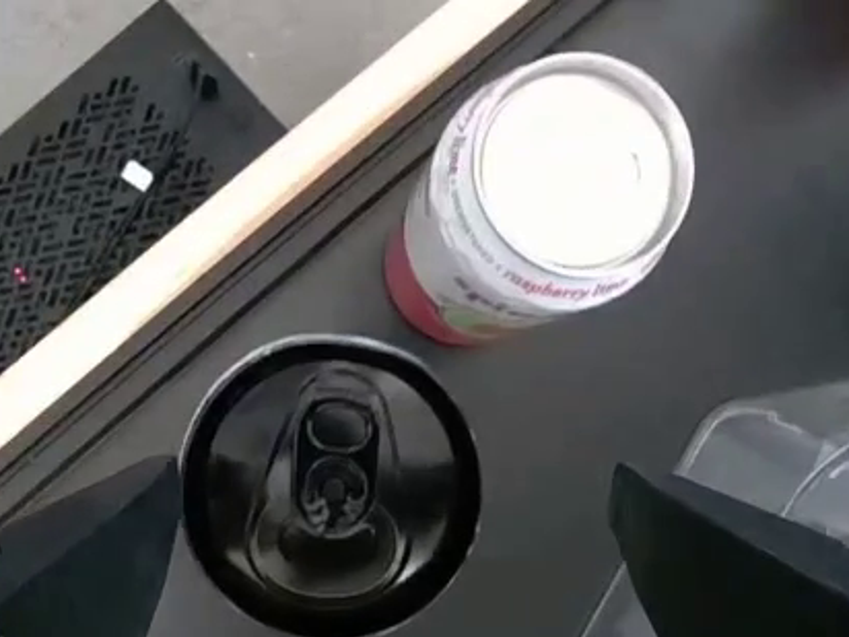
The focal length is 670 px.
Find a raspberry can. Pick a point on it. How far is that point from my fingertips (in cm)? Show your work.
Where the fingertips would meet: pixel (399, 495), depth ~ 11.0 cm
Raspberry can: pixel (549, 203), depth ~ 15.9 cm
Ahead = object depth - fingertip depth = 15.9 - 11.0 = 4.9 cm
Right of the fingertips ~ 4.0 cm
Down from the fingertips ~ -6.1 cm
Total distance = sqrt(ahead**2 + right**2 + down**2) = sqrt(4.9**2 + 4.0**2 + (-6.1)**2) = 8.8 cm
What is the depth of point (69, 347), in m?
0.25
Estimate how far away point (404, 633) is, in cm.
26.7
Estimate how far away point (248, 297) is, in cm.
26.1
